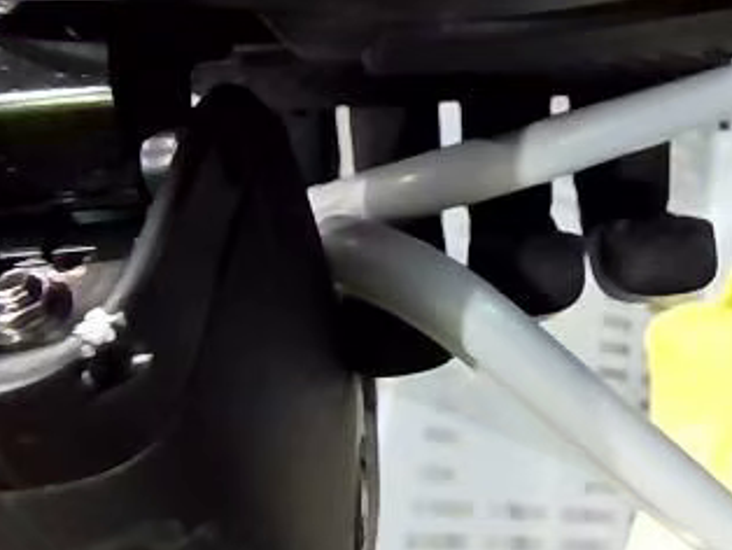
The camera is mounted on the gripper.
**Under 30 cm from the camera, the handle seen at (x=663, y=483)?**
Yep

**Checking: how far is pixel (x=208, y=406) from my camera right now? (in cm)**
5.8 cm

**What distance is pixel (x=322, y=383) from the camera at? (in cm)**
8.0 cm

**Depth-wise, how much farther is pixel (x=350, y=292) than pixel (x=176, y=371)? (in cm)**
4.2 cm

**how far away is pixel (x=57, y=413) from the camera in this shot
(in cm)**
5.1 cm

